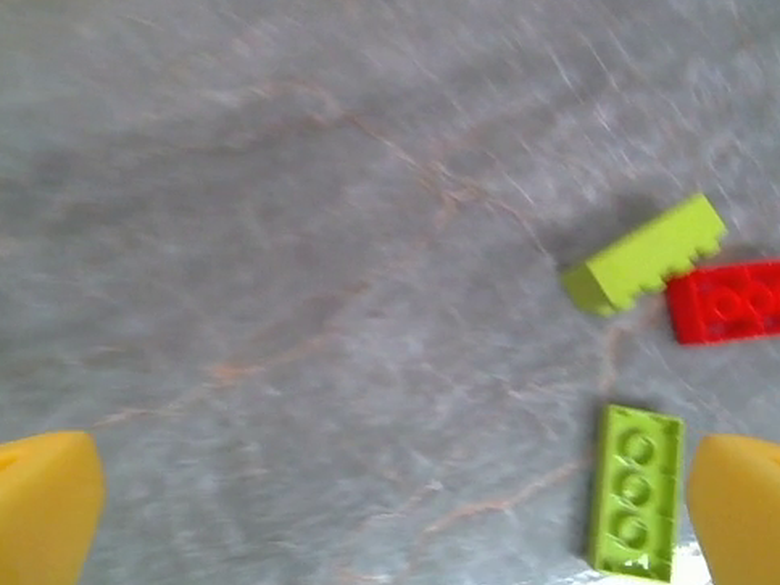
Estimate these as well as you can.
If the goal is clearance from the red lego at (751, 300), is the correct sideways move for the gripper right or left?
left

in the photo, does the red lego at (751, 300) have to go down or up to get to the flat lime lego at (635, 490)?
down

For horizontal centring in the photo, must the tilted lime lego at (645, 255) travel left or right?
left

